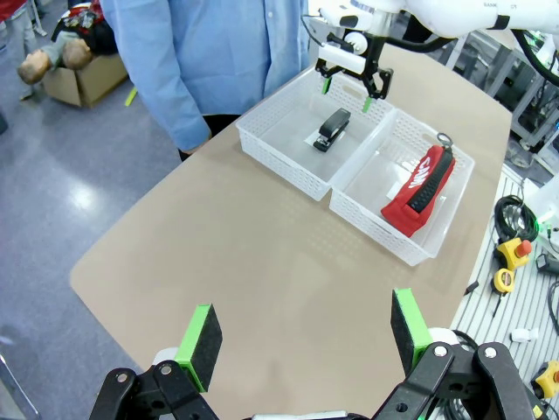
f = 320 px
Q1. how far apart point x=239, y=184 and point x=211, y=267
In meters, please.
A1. Best guess: 0.172 meters.

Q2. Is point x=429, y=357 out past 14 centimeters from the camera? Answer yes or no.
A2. no

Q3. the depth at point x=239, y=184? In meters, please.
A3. Its depth is about 0.599 meters.

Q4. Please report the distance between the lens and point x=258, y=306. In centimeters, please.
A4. Looks like 49.1 centimeters.

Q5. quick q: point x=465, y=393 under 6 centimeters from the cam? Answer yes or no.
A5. no

